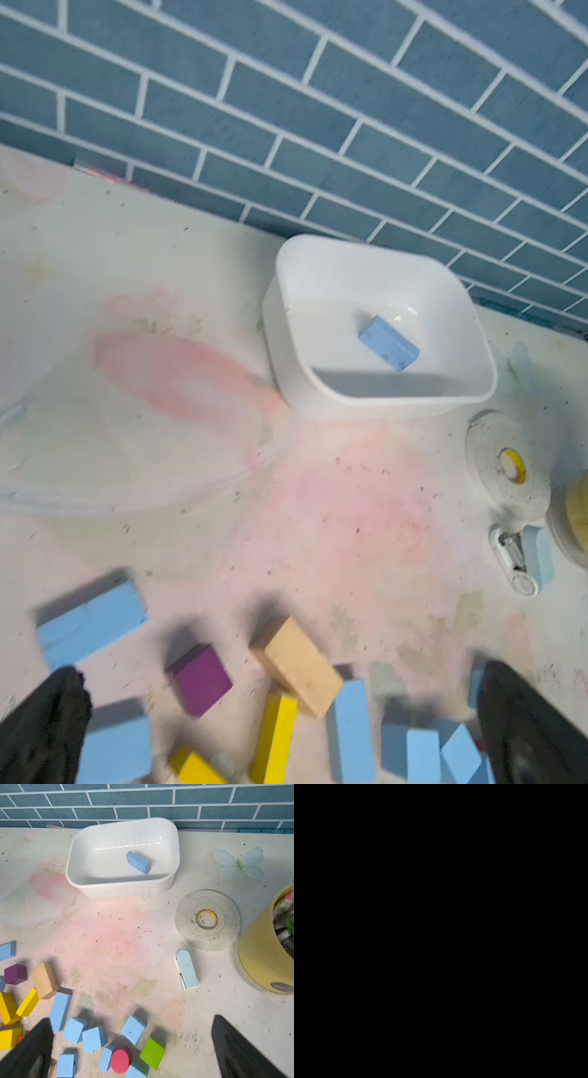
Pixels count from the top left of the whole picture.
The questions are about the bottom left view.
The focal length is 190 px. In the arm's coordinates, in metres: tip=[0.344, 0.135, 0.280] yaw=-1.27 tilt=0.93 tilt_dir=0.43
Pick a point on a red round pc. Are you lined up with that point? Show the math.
Red round pc: at (121, 1060)
Spot straight below the gripper: (154, 1019)
Error right in the image ≈ -0.055 m
Error up in the image ≈ -0.054 m
Image right, in the arm's axes = (cos(yaw), sin(yaw)) = (cos(-1.27), sin(-1.27)) = (0.296, -0.955)
Image up, in the arm's axes = (-sin(yaw), cos(yaw)) = (0.955, 0.296)
Move = error right × image right + error up × image up = -0.055 × (0.296, -0.955) + (-0.054) × (0.955, 0.296) = (-0.068, 0.037) m
Target = tip + move = (0.344, 0.135) + (-0.068, 0.037) = (0.276, 0.172) m
Length of the move = √((-0.068)² + 0.037²) = 0.077 m
Lined up (within 0.02 m)? 0.077 ≥ 0.02, so no
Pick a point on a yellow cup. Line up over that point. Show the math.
Yellow cup: at (263, 951)
Spot straight below the gripper: (154, 1019)
Error right in the image ≈ 0.145 m
Error up in the image ≈ 0.072 m
Image right, in the arm's axes = (cos(yaw), sin(yaw)) = (cos(-1.27), sin(-1.27)) = (0.296, -0.955)
Image up, in the arm's axes = (-sin(yaw), cos(yaw)) = (0.955, 0.296)
Move = error right × image right + error up × image up = 0.145 × (0.296, -0.955) + 0.072 × (0.955, 0.296) = (0.112, -0.117) m
Target = tip + move = (0.344, 0.135) + (0.112, -0.117) = (0.456, 0.018) m
Length of the move = √(0.112² + (-0.117)²) = 0.162 m
Lined up already (within 0.02 m)? 0.162 ≥ 0.02, so no
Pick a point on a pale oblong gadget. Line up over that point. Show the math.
Pale oblong gadget: at (187, 969)
Spot straight below the gripper: (154, 1019)
Error right in the image ≈ 0.060 m
Error up in the image ≈ 0.071 m
Image right, in the arm's axes = (cos(yaw), sin(yaw)) = (cos(-1.27), sin(-1.27)) = (0.296, -0.955)
Image up, in the arm's axes = (-sin(yaw), cos(yaw)) = (0.955, 0.296)
Move = error right × image right + error up × image up = 0.060 × (0.296, -0.955) + 0.071 × (0.955, 0.296) = (0.086, -0.036) m
Target = tip + move = (0.344, 0.135) + (0.086, -0.036) = (0.430, 0.099) m
Length of the move = √(0.086² + (-0.036)²) = 0.093 m
Lined up already (within 0.02 m)? 0.093 ≥ 0.02, so no
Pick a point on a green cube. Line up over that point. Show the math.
Green cube: at (152, 1053)
Spot straight below the gripper: (154, 1019)
Error right in the image ≈ -0.005 m
Error up in the image ≈ -0.044 m
Image right, in the arm's axes = (cos(yaw), sin(yaw)) = (cos(-1.27), sin(-1.27)) = (0.296, -0.955)
Image up, in the arm's axes = (-sin(yaw), cos(yaw)) = (0.955, 0.296)
Move = error right × image right + error up × image up = -0.005 × (0.296, -0.955) + (-0.044) × (0.955, 0.296) = (-0.043, -0.008) m
Target = tip + move = (0.344, 0.135) + (-0.043, -0.008) = (0.301, 0.127) m
Length of the move = √((-0.043)² + (-0.008)²) = 0.044 m
Lined up already (within 0.02 m)? 0.044 ≥ 0.02, so no
